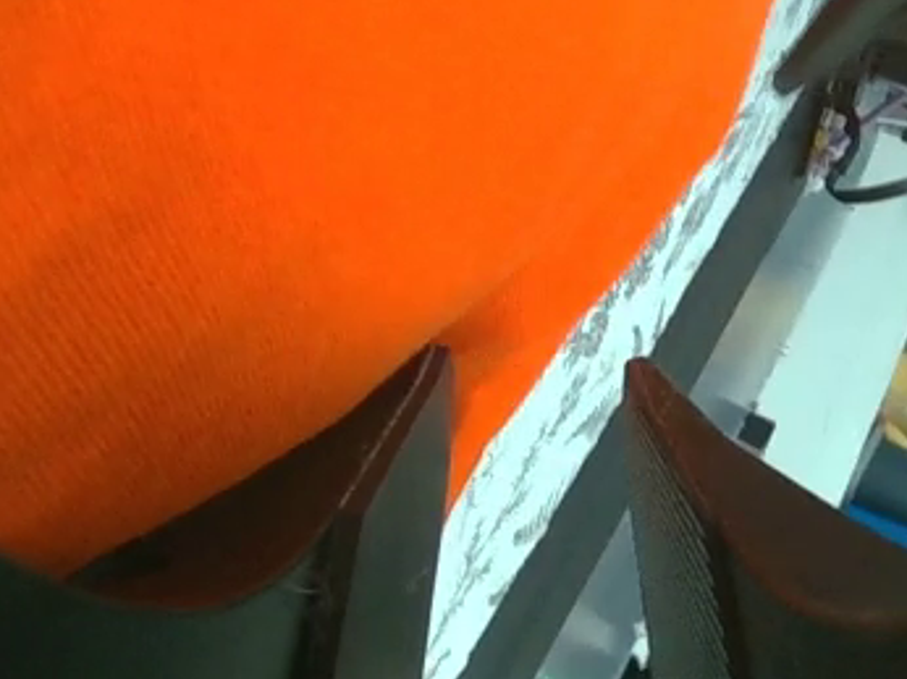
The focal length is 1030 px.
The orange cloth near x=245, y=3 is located 8 cm from the end effector's fingertips.
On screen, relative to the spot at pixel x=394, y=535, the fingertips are higher.
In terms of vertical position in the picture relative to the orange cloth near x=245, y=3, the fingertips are further down.
